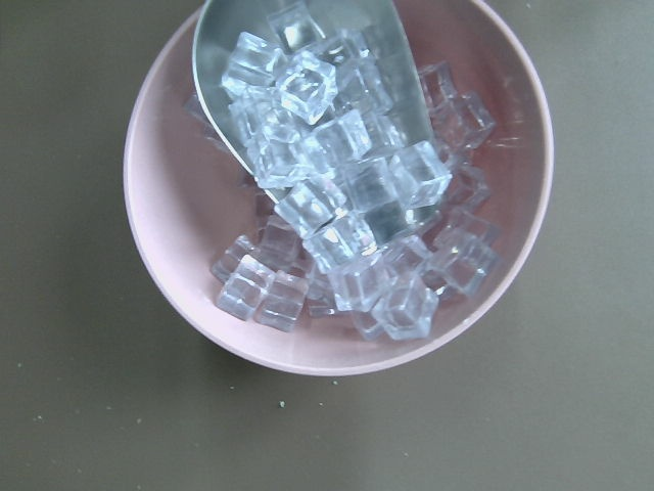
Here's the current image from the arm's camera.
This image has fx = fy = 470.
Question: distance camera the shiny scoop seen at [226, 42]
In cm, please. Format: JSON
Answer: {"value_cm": 23}

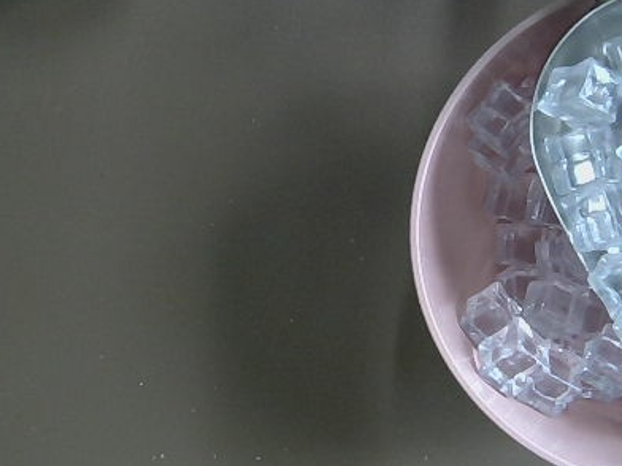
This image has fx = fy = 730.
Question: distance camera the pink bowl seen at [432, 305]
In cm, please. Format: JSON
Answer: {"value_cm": 29}

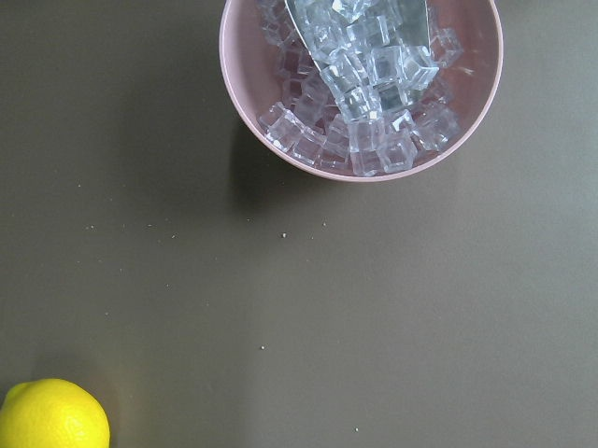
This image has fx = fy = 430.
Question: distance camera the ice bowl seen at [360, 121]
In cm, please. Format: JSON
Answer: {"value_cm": 31}

